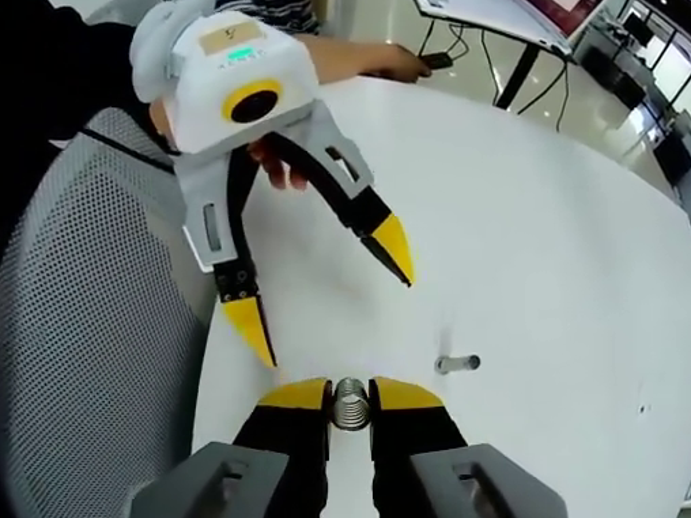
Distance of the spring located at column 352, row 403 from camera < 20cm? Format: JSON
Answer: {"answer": true}
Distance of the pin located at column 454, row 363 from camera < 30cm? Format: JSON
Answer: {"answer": true}
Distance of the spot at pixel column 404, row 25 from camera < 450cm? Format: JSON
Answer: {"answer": true}
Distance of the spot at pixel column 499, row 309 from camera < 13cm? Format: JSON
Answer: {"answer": false}
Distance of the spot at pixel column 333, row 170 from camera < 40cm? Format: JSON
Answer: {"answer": true}
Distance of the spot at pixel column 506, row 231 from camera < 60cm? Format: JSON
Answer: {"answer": true}
